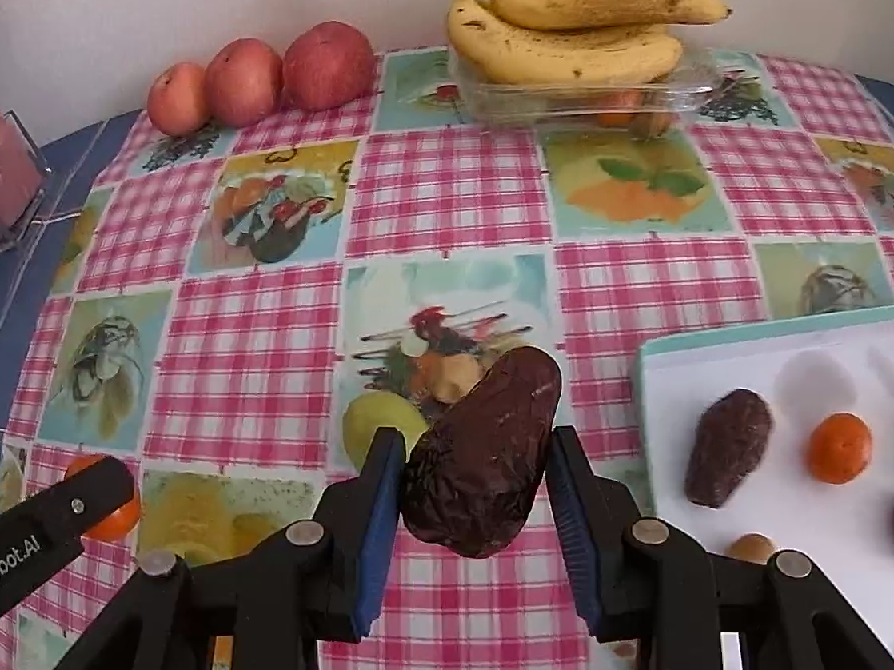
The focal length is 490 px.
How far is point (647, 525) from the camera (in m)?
0.078
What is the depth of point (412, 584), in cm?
20.0
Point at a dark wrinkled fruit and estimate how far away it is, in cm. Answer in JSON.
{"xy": [483, 454], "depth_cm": 10.1}
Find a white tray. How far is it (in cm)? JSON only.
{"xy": [865, 358], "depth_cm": 22.6}
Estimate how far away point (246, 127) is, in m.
0.384
